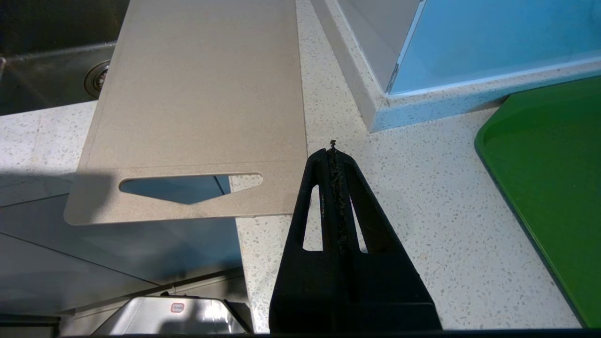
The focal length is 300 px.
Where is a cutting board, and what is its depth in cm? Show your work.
Location: (202, 93)
Opposite edges: (94, 113), (302, 102)
Size in pixels = sqrt((302 - 94)^2 + (113 - 102)^2) = 208 px
Real size ≈ 25.6 cm
Depth = focal length * real size / size in pixels = 300 * 25.6 / 208 = 36.9 cm
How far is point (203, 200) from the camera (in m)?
0.337
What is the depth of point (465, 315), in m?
0.270
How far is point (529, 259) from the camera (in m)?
0.296
